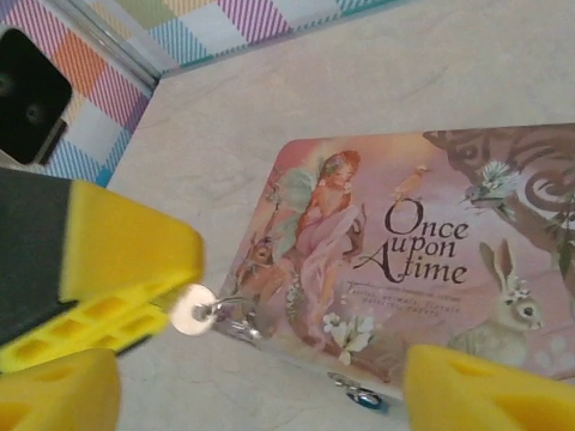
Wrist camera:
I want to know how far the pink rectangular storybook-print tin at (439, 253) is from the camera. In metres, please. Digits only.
0.296

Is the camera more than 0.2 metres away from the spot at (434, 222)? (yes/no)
Yes

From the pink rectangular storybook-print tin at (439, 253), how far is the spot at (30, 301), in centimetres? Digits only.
24.0

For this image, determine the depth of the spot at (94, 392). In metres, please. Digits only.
0.081

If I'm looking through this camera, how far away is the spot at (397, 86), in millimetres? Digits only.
508

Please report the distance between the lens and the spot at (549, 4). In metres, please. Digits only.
0.451

